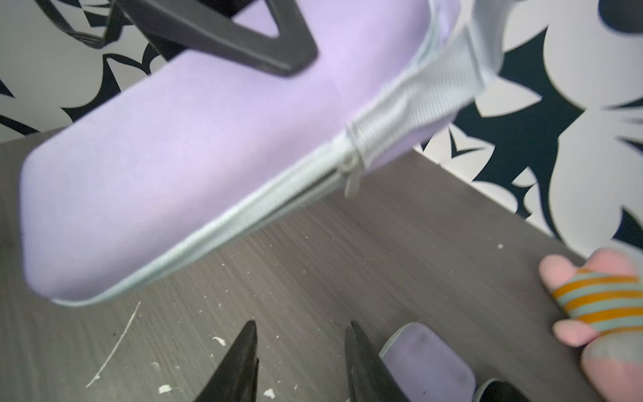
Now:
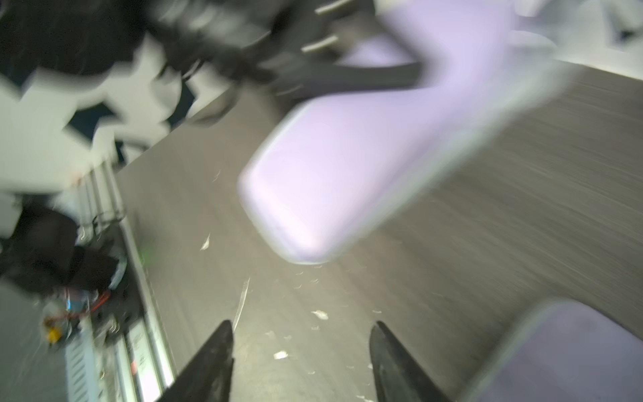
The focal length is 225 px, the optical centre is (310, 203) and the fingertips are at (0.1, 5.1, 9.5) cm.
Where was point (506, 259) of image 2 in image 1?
[383, 292]
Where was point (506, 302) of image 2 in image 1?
[379, 326]
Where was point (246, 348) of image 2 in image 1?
[117, 384]
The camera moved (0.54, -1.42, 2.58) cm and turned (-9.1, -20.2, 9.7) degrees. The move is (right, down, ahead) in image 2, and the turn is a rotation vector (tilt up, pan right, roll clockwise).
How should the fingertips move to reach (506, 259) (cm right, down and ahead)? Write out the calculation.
Same point in image 1: (383, 292)
Lens distortion: small, but non-square pixels can throw off triangulation
Estimated depth ~ 23.9 cm
Right of the camera ~ 21.0 cm
Down from the camera ~ 5.6 cm
From the fingertips = (right, down, depth) - fingertips = (21.0, 5.6, 23.9) - (0.1, 5.1, 9.5) = (20.9, 0.5, 14.4) cm
Would the fingertips close on that exact spot? no
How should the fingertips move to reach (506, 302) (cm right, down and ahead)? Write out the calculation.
Same point in image 1: (379, 326)
Lens distortion: small, but non-square pixels can throw off triangulation
Estimated depth ~ 22.3 cm
Right of the camera ~ 19.6 cm
Down from the camera ~ 9.2 cm
From the fingertips = (right, down, depth) - fingertips = (19.6, 9.2, 22.3) - (0.1, 5.1, 9.5) = (19.5, 4.1, 12.8) cm
Would the fingertips close on that exact spot? no
